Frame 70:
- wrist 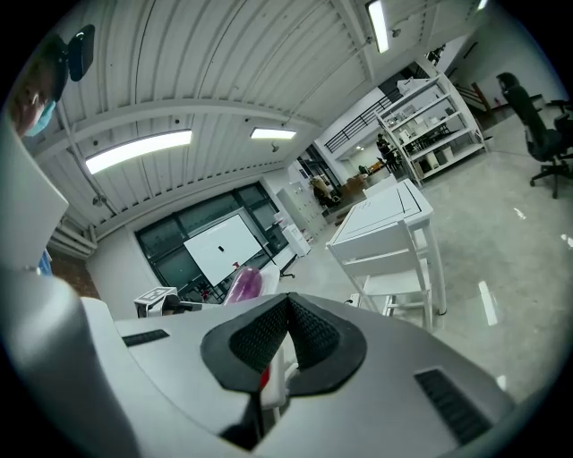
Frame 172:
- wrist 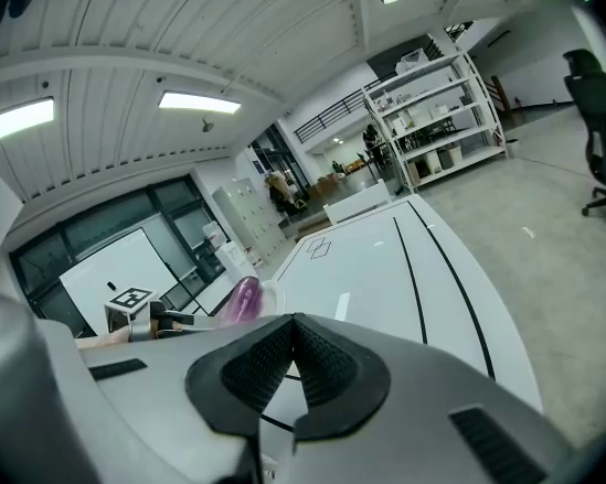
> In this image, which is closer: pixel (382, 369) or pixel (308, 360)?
Pixel (382, 369)
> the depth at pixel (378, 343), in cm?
Approximately 6.5 cm
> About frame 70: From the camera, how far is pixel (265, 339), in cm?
Approximately 6.9 cm
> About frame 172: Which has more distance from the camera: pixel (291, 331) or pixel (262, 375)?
Pixel (291, 331)
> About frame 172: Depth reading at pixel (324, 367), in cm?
Approximately 7.3 cm
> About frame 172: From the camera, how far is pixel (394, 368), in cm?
Approximately 4.6 cm
